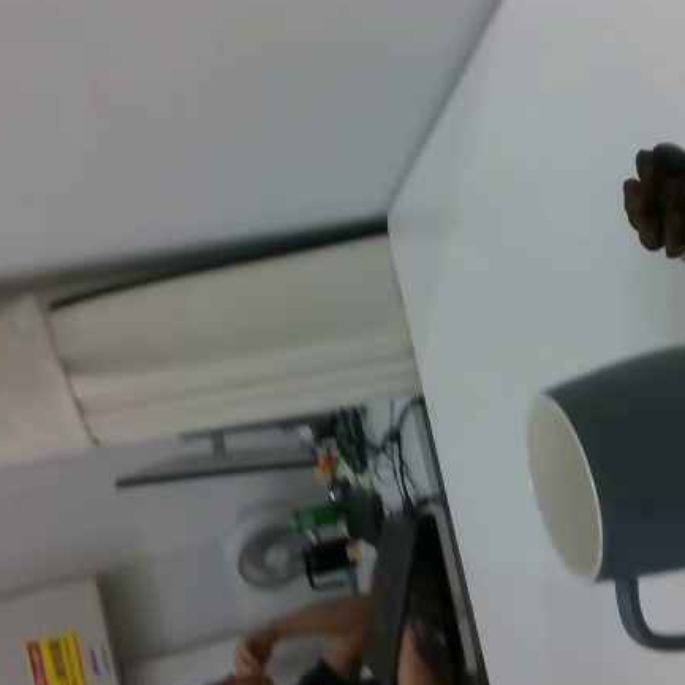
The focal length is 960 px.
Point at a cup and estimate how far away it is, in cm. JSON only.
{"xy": [644, 450], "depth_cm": 35.3}
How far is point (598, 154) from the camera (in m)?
0.49
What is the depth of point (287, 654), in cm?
226.4
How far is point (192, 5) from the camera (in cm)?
52.1
